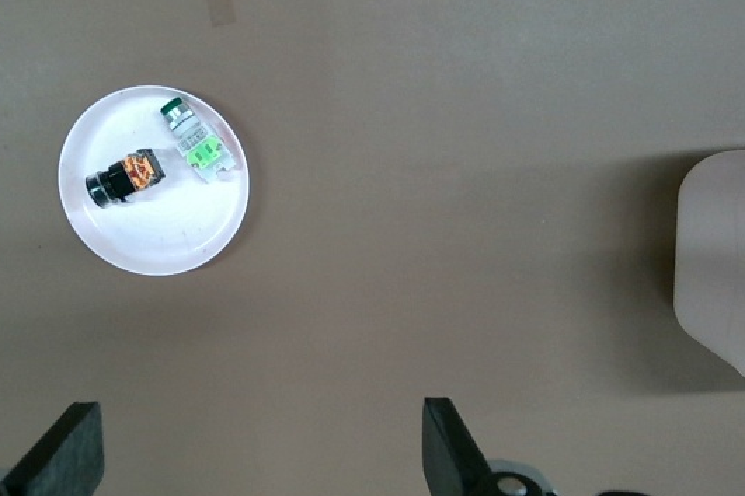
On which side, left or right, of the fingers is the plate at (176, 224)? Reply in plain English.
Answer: It's left for the plate at (176, 224).
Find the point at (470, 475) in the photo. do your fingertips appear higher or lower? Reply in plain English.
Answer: The fingertips are higher in the photo.
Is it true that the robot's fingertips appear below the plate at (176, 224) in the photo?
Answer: Yes.
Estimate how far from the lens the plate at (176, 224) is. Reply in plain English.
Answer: Depth: 21.5 inches.
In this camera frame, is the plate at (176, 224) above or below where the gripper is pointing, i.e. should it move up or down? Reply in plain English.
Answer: The answer is up.
